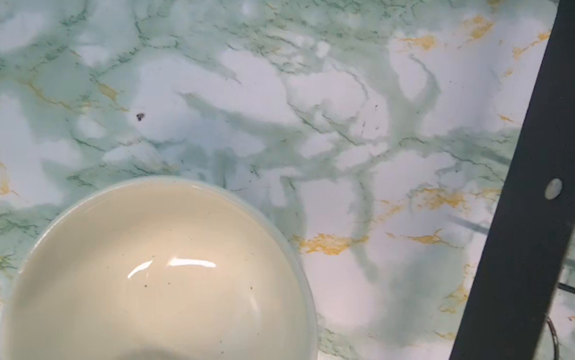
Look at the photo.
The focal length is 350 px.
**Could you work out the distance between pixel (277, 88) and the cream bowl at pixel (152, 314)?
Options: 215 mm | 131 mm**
131 mm

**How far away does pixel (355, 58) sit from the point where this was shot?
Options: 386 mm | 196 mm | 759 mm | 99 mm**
196 mm

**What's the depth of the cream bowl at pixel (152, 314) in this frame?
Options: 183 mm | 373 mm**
183 mm

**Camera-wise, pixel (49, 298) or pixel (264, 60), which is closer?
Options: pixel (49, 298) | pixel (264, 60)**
pixel (49, 298)

